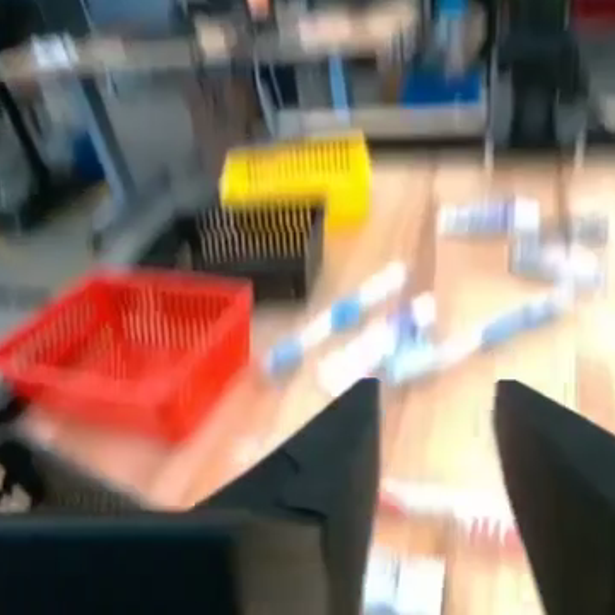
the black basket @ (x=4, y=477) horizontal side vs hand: left
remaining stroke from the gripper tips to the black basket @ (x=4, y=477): 146 mm
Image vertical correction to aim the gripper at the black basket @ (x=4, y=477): down
